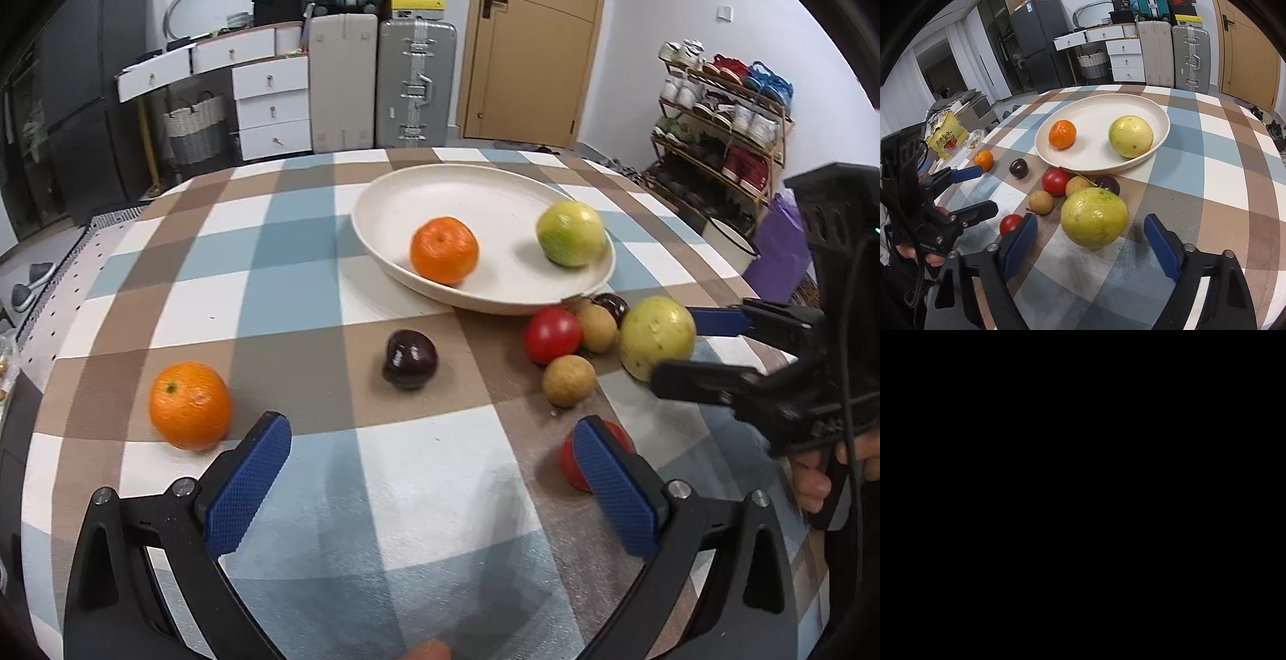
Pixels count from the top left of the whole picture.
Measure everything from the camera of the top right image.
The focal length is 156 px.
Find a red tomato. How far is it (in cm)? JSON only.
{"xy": [1055, 182], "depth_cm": 16.9}
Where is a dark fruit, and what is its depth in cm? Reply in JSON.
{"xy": [1108, 183], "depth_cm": 15.7}
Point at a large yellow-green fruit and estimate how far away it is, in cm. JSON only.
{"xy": [1094, 219], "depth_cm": 10.8}
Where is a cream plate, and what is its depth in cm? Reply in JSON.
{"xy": [1096, 152], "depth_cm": 22.2}
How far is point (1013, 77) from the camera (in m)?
2.323
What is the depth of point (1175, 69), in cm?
113.7
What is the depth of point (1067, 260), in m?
0.135
